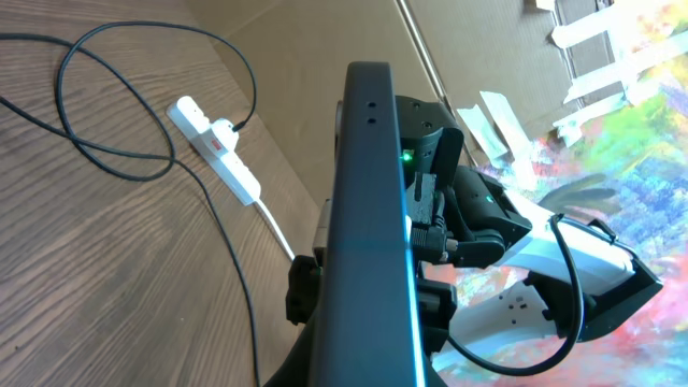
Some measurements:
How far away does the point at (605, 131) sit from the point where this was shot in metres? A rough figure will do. Approx. 0.91 m
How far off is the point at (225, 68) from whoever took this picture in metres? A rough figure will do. Approx. 0.83 m
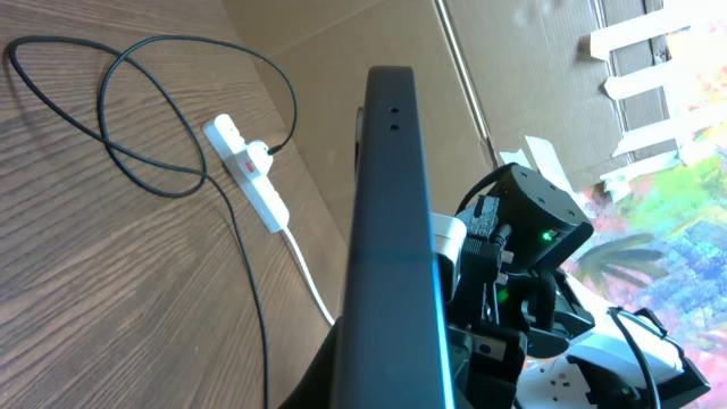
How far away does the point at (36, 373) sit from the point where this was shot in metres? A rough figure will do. Approx. 0.24 m
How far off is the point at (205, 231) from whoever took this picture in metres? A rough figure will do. Approx. 0.46 m
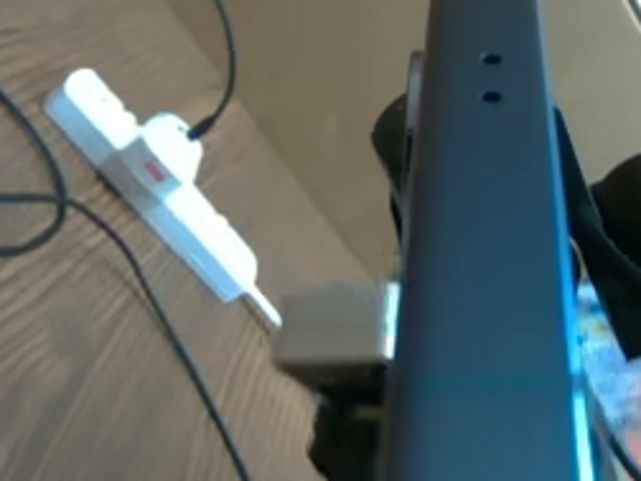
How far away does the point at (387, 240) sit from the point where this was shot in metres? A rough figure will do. Approx. 1.00 m
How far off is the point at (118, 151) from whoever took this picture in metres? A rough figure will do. Approx. 0.61 m
